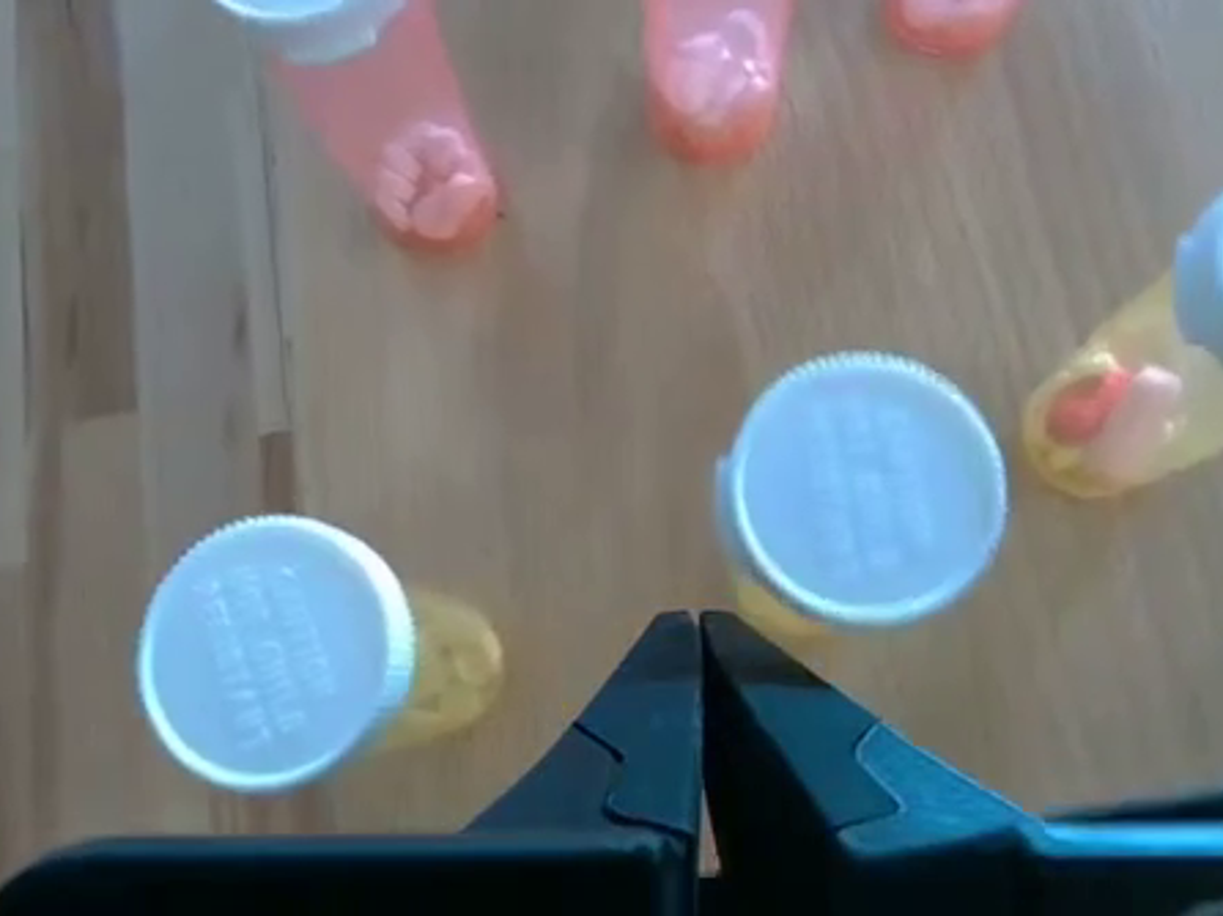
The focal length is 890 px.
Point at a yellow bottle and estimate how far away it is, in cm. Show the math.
Location: (867, 495)
Opposite edges: (718, 502), (1005, 476)
Span in pixels = sqrt((1005 - 718)^2 + (502 - 476)^2) = 288 px
Physical span ≈ 2.7 cm
Depth = focal length * physical span / span in pixels = 890 * 2.7 / 288 = 8.3 cm
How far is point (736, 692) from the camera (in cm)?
8.2
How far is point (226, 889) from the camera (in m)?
0.034
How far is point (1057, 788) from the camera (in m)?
0.135
